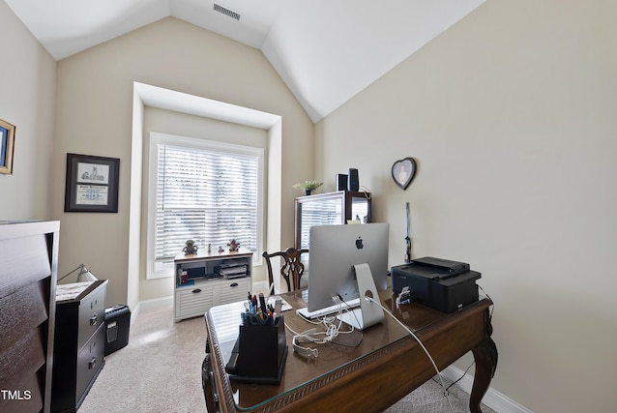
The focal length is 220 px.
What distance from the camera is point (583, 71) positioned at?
1185mm

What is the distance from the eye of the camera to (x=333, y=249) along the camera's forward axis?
1002 mm

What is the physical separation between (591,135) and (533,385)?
1.46m

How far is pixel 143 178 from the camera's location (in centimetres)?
298

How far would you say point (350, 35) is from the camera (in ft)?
7.30

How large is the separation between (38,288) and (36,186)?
1.73 metres

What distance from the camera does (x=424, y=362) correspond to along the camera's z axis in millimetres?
971

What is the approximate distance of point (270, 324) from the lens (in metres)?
0.74

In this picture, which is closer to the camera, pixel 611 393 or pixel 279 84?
pixel 611 393

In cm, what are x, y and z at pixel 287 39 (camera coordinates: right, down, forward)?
(-25, -203, 273)

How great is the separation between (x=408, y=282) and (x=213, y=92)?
9.91ft

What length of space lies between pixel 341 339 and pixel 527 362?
1.34 metres

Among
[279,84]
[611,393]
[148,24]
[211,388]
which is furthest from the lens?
[279,84]

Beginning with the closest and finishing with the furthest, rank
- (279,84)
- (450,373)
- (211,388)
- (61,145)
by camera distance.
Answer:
(211,388) < (450,373) < (61,145) < (279,84)

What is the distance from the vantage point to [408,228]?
2.04 meters

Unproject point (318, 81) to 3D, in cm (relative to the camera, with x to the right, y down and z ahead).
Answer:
(14, -161, 290)

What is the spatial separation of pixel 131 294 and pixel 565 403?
364 centimetres

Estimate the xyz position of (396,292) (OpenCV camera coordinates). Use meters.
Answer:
(0.55, 0.53, 1.39)

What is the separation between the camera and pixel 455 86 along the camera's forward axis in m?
1.73

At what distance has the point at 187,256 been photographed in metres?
2.79

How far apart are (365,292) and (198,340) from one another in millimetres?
2051

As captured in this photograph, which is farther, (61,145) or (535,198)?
(61,145)

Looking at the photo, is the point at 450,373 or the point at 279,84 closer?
the point at 450,373
